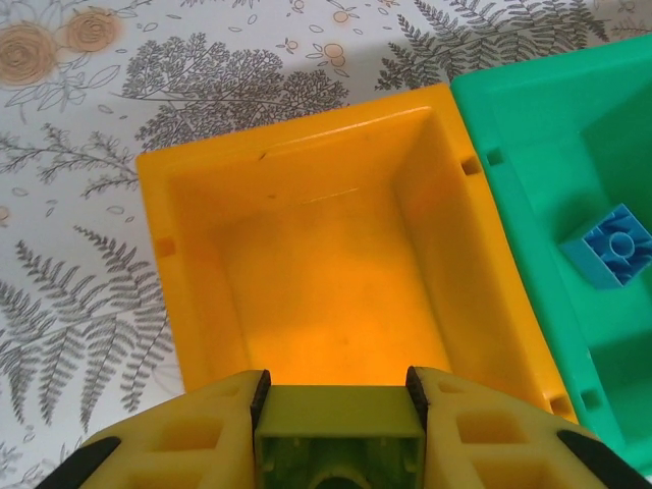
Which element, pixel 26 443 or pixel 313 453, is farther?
pixel 26 443

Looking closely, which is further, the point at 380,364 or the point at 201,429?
the point at 380,364

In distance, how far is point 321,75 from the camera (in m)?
0.234

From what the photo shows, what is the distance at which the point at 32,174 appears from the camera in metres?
0.212

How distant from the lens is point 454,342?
192mm

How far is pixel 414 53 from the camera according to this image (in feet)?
0.792

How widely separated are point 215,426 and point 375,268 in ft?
0.497

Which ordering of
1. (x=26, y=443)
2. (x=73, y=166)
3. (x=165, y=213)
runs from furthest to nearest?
(x=73, y=166), (x=26, y=443), (x=165, y=213)

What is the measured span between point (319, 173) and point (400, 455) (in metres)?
0.126

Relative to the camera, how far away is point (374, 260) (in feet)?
0.697

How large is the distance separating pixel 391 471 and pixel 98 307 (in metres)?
0.183

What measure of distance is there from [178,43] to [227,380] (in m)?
0.220

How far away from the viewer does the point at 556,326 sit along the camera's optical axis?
0.134 metres

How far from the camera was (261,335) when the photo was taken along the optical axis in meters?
0.201

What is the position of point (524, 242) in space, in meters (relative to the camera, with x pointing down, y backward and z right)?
(-0.001, -0.139, 0.069)

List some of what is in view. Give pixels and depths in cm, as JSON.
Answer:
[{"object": "green container", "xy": [540, 122], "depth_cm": 19.7}, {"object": "blue lego", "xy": [611, 245], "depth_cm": 20.4}, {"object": "lime green lego", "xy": [339, 428], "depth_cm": 7.3}]

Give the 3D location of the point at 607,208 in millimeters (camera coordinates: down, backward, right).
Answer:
(-21, -226, 160)

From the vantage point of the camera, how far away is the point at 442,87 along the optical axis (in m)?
0.150
